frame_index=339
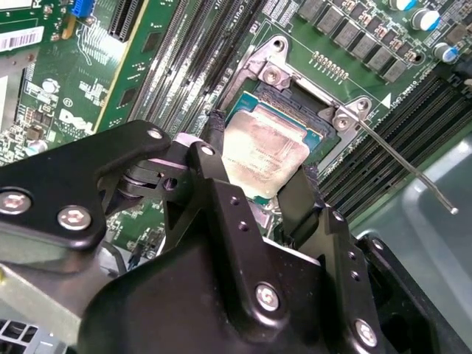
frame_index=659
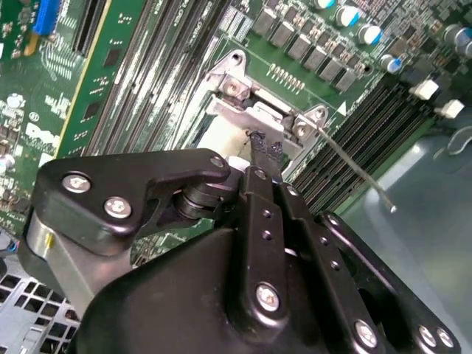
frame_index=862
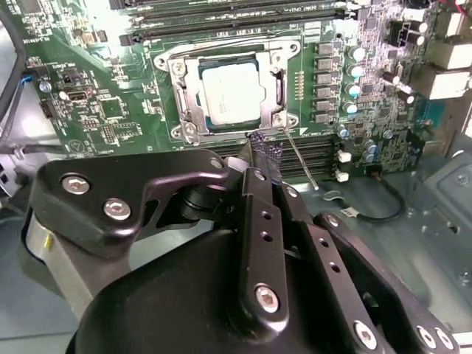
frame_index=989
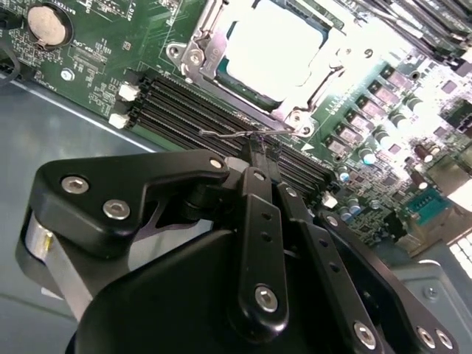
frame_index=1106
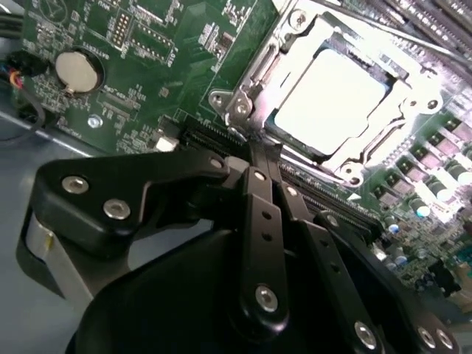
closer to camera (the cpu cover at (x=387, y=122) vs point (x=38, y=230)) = Point (x=38, y=230)
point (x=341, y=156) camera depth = 15.9 centimetres
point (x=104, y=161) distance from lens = 8.5 centimetres
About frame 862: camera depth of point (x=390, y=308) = 8.6 centimetres
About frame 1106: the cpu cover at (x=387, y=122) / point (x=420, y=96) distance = 1.9 centimetres
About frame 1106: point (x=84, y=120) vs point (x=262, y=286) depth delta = 9.6 centimetres
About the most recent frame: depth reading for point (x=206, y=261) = 7.5 centimetres
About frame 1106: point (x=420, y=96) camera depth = 14.2 centimetres
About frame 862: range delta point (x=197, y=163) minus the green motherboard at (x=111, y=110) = -11.9 centimetres
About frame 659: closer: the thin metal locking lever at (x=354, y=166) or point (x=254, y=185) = Point (x=254, y=185)
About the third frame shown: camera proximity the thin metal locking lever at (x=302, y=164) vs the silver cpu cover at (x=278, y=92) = The silver cpu cover
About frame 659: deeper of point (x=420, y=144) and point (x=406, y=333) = Point (x=420, y=144)
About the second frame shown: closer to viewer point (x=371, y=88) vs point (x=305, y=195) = Point (x=371, y=88)
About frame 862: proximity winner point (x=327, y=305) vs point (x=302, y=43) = Point (x=327, y=305)
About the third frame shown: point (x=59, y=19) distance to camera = 18.9 centimetres
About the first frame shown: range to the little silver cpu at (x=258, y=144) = 14.1 centimetres
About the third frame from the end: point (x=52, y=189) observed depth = 6.7 centimetres
